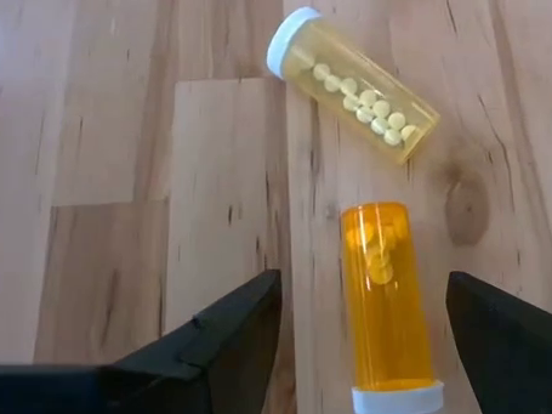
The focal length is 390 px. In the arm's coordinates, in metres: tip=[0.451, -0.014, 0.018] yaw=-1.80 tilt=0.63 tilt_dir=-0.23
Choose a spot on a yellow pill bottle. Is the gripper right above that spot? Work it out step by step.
Yellow pill bottle: at (397, 390)
Spot straight below the gripper: (368, 295)
Offset right in the image ≈ 0.007 m
Offset up in the image ≈ -0.027 m
Image right, in the arm's axes = (cos(yaw), sin(yaw)) = (cos(-1.80), sin(-1.80)) = (-0.227, -0.974)
Image up, in the arm's axes = (-sin(yaw), cos(yaw)) = (0.974, -0.227)
Move = offset right · image right + offset up · image up = 0.007 · (-0.227, -0.974) + (-0.027) · (0.974, -0.227) = (-0.028, -0.001) m
New position = tip + move = (0.451, -0.014) + (-0.028, -0.001) = (0.423, -0.015) m
Length of the move = √((-0.028)² + (-0.001)²) = 0.028 m
Lined up (within 0.02 m)? 0.028 ≥ 0.02, so no
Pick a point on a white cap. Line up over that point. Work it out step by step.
White cap: at (419, 401)
Spot straight below the gripper: (368, 295)
Offset right in the image ≈ 0.014 m
Offset up in the image ≈ -0.030 m
Image right, in the arm's axes = (cos(yaw), sin(yaw)) = (cos(-1.80), sin(-1.80)) = (-0.227, -0.974)
Image up, in the arm's axes = (-sin(yaw), cos(yaw)) = (0.974, -0.227)
Move = offset right · image right + offset up · image up = 0.014 · (-0.227, -0.974) + (-0.030) · (0.974, -0.227) = (-0.032, -0.007) m
New position = tip + move = (0.451, -0.014) + (-0.032, -0.007) = (0.419, -0.021) m
Length of the move = √((-0.032)² + (-0.007)²) = 0.033 m
Lined up to begin with (within 0.02 m)? 0.033 ≥ 0.02, so no
